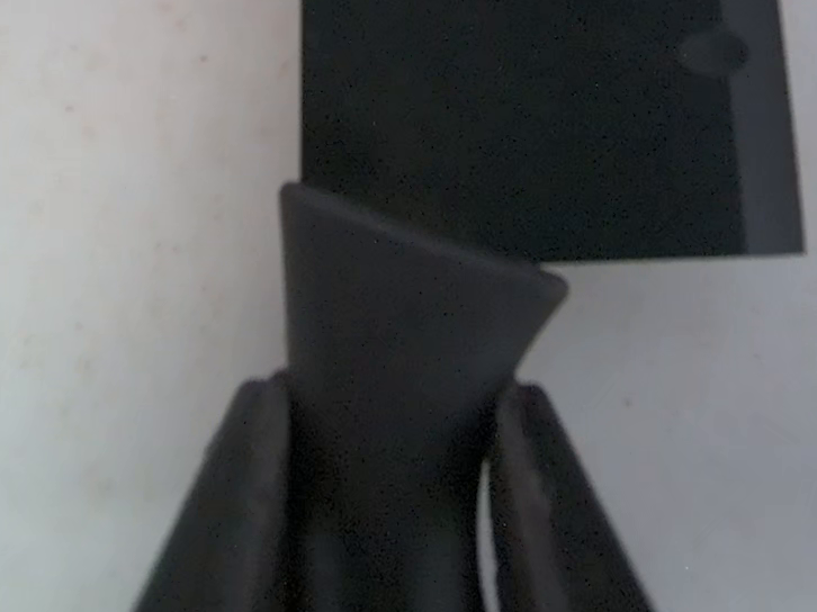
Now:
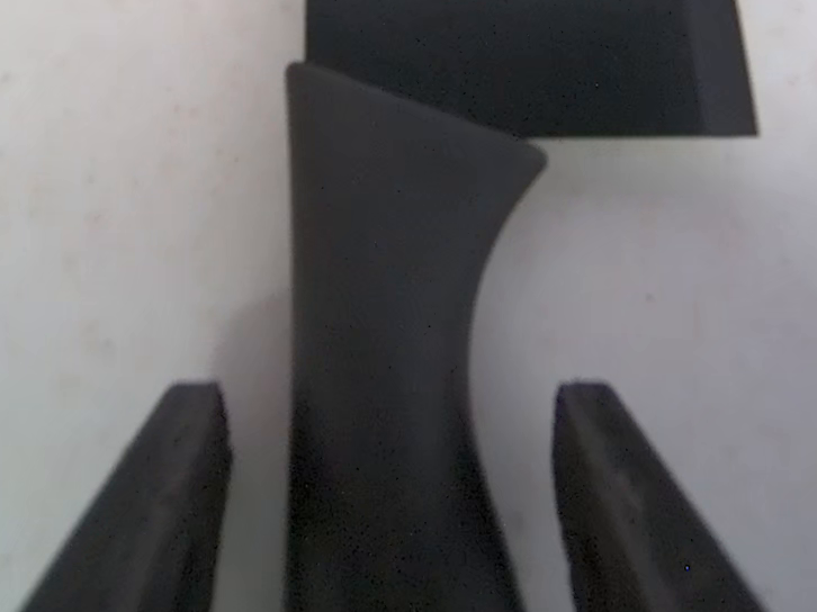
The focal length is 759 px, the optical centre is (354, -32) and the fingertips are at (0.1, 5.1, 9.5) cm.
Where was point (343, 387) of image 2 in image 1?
[342, 534]
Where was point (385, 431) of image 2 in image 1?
[380, 562]
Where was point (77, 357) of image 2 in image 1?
[79, 501]
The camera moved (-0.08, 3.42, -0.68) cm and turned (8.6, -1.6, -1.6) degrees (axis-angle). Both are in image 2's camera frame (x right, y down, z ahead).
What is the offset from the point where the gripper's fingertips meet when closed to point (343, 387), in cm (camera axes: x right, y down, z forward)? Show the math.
Match in image 1: (342, 534)
Lens distortion: small
Without the rotation = (342, 534) rotated by (-8.6, 1.6, 1.6) degrees = (343, 735)
Disparity in y = 735 - 387 = 348 px
Pixels from centre = 735 - (-32) = 767 px
Depth = (focal length * move down - pixels from centre * move ahead) / disparity = (759 * 3.42 - 767 * (-0.68)) / 348 = (2595.78 - (-521.56)) / 348 = 3117.34 / 348 = 9.0 cm
Right of the camera ≈ -0.1 cm
Down from the camera ≈ 4.6 cm
From the fingertips = (right, down, depth) - fingertips = (-0.1, 4.6, 9.0) - (0.1, 5.1, 9.5) = (-0.2, -0.5, -0.5) cm
Would closing now pinch that exact spot? yes
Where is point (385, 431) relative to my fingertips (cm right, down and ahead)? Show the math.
Match in image 1: (380, 562)
Lens distortion: small
Without the rotation = (380, 562) rotated by (-8.6, 1.6, 1.6) degrees = (386, 774)
Disparity in y = 774 - 431 = 343 px
Pixels from centre = 774 - (-32) = 806 px
Depth = (focal length * move down - pixels from centre * move ahead) / disparity = (759 * 3.42 - 806 * (-0.68)) / 343 = (2595.78 - (-548.08)) / 343 = 3143.86 / 343 = 9.2 cm
Right of the camera ≈ 0.4 cm
Down from the camera ≈ 5.2 cm
From the fingertips = (right, down, depth) - fingertips = (0.4, 5.2, 9.2) - (0.1, 5.1, 9.5) = (0.3, 0.1, -0.3) cm
Would closing now pinch that exact spot? yes
